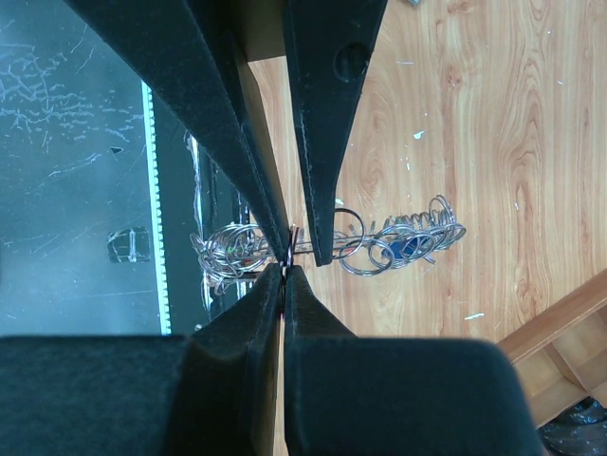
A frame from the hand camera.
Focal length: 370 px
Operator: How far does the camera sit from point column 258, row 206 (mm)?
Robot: 114
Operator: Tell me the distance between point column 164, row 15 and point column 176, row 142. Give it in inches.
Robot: 17.7
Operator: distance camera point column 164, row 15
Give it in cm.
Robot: 6.4
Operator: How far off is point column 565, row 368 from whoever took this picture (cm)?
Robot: 46.6
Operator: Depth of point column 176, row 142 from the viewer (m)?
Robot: 0.485
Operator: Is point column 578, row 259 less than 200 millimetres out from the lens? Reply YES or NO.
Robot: NO
